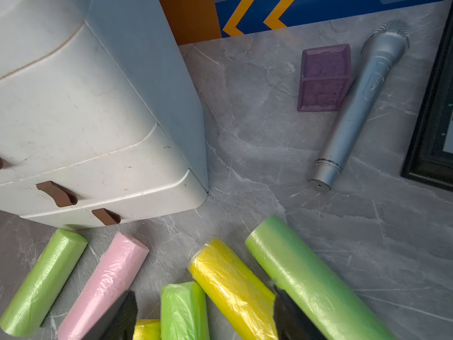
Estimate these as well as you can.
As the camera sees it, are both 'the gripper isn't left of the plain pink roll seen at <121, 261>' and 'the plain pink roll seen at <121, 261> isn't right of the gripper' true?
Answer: yes
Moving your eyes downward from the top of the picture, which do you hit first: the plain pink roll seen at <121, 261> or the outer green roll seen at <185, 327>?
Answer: the plain pink roll
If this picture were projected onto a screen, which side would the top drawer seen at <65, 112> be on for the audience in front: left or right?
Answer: left
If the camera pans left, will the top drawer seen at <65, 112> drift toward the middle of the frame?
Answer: yes
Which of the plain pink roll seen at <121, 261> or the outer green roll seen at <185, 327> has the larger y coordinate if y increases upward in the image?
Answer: the plain pink roll
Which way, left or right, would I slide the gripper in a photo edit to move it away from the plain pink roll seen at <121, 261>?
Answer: right
